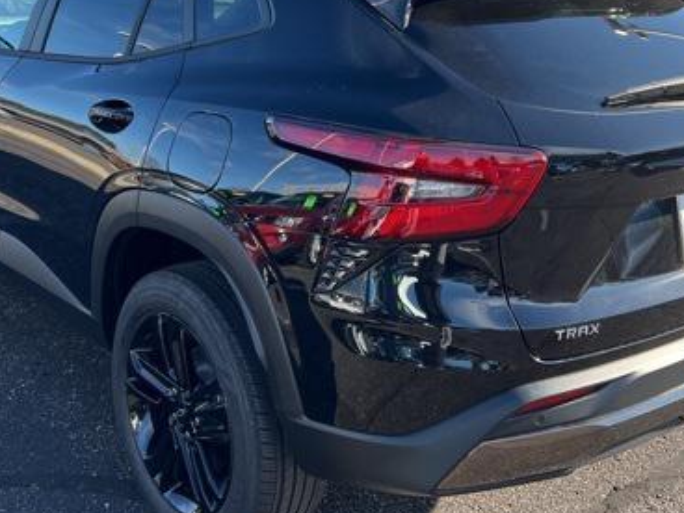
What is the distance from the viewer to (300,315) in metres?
2.15

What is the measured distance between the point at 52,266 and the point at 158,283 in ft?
2.71

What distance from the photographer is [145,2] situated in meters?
2.85

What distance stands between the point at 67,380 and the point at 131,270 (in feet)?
3.28

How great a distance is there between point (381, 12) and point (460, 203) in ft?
1.82

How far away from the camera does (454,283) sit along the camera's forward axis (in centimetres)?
205

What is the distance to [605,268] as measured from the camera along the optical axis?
2.19m

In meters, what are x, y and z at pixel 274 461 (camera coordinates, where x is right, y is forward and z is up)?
(-0.17, 2.35, -0.52)

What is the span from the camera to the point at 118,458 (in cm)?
317

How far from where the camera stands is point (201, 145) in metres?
2.39

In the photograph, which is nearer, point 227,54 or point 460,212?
point 460,212

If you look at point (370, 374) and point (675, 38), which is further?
point (675, 38)

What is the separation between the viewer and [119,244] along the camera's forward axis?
9.25ft

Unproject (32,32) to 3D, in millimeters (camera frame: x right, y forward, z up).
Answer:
(-1156, 3312, 835)

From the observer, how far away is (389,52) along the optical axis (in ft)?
7.09

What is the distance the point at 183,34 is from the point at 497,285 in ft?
4.08

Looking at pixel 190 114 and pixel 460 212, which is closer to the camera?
pixel 460 212

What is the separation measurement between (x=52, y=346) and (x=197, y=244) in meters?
1.85

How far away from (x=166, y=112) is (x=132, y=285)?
66 centimetres

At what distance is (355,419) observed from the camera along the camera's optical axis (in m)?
2.16

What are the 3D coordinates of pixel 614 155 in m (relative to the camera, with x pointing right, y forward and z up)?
(0.63, 2.12, 0.24)
